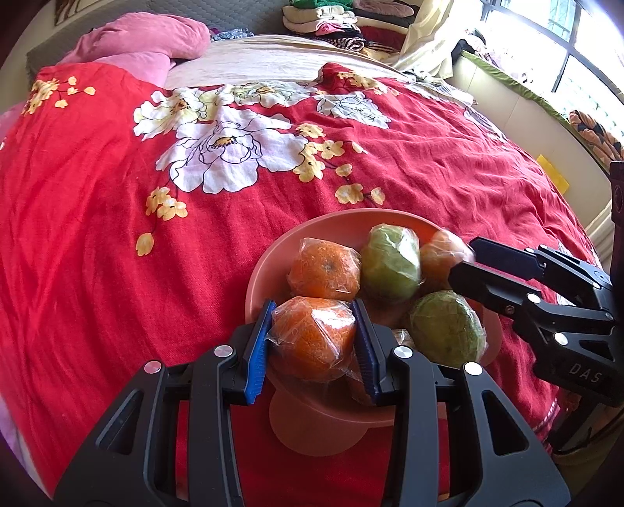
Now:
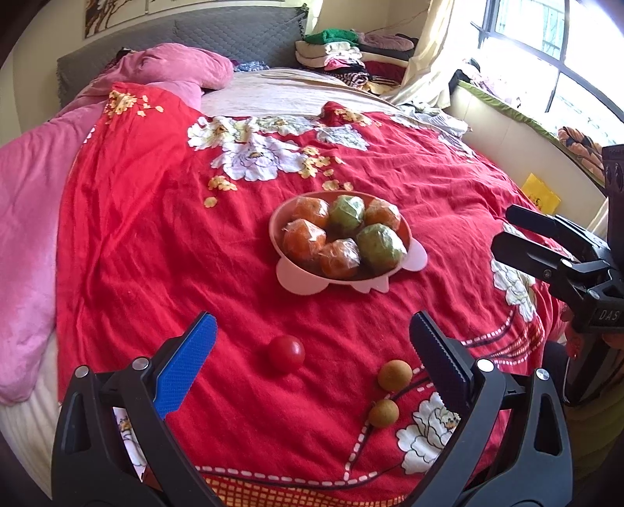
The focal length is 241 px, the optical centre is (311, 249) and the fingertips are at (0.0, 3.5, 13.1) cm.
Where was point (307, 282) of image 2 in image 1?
[328, 433]
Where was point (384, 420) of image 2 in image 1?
out of view
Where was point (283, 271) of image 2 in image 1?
[282, 417]
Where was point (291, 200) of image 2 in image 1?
[285, 237]
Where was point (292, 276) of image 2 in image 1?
[299, 424]
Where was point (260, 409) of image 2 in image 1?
out of view
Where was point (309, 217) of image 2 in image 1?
[324, 291]
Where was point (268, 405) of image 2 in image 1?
out of view
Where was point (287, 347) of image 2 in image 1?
out of view
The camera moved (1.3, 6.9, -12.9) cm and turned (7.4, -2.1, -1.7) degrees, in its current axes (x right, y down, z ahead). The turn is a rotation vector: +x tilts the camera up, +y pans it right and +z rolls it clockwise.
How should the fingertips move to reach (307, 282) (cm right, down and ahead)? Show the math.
In image 1: (328, 433)
Lens distortion: too large to triangulate
Depth by eye ~ 20.5 cm
Right of the camera = (x - centre x) * depth / focal length = (307 - 311) * 20.5 / 241 = -0.3 cm
Down from the camera = (y - centre y) * depth / focal length = (282 - 249) * 20.5 / 241 = 2.8 cm
From the fingertips = (right, down, depth) - fingertips = (-0.3, 2.8, 20.5) - (0.0, 3.5, 13.1) = (-0.3, -0.7, 7.4) cm
Between the fingers? no
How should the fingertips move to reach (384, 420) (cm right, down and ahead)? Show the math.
In image 1: out of view, so can't triangulate
Depth by eye ~ 13.7 cm
Right of the camera ~ 5.3 cm
Down from the camera ~ 12.5 cm
From the fingertips = (right, down, depth) - fingertips = (5.3, 12.5, 13.7) - (0.0, 3.5, 13.1) = (5.3, 9.0, 0.6) cm
Between the fingers? no
